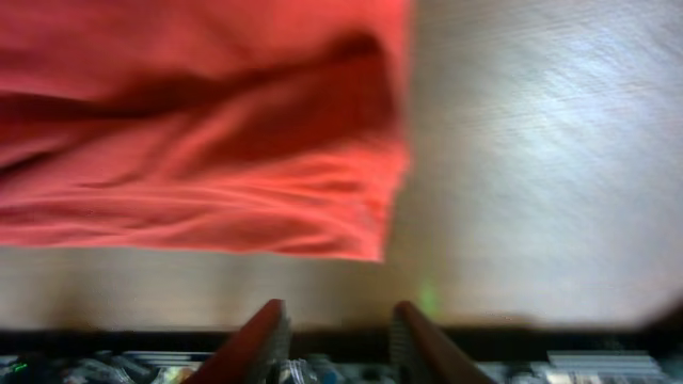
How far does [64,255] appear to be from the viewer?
0.913 feet

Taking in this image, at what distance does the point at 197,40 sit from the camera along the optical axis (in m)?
0.13

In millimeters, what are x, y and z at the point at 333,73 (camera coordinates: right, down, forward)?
(-2, -47, 138)

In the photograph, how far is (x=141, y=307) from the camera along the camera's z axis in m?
0.35

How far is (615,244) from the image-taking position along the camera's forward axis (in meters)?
0.20

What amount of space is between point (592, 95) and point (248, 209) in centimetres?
17.6

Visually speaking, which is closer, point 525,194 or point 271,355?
point 271,355

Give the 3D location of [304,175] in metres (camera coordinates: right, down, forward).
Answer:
(-0.017, -0.008, 0.171)

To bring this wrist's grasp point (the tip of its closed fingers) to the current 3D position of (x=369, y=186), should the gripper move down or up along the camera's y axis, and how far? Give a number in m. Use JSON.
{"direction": "up", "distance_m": 0.038}

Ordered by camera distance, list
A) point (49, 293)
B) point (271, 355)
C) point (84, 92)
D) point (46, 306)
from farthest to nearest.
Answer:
point (46, 306) > point (49, 293) > point (84, 92) > point (271, 355)

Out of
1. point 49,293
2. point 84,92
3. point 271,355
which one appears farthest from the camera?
point 49,293

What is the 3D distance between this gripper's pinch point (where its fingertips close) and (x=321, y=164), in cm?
8.4

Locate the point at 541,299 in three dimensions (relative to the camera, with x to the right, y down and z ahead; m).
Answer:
(0.155, 0.082, 0.261)

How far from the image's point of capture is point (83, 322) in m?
0.40

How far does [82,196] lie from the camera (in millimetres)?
201

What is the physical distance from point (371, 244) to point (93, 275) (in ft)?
0.83

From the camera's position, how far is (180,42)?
0.435 feet

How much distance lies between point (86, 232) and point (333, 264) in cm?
16.9

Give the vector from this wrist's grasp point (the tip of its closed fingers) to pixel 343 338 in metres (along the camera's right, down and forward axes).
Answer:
(0.005, 0.120, 0.268)

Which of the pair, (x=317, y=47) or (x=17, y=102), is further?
(x=17, y=102)

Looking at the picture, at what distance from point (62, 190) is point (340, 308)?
8.66 inches

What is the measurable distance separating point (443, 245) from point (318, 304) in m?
0.14

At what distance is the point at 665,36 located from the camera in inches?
4.62

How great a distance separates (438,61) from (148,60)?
11.5 centimetres

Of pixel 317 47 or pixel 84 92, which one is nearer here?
pixel 317 47

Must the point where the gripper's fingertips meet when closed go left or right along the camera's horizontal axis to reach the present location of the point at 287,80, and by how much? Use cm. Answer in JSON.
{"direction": "left", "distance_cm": 2.1}

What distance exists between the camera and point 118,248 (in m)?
0.26
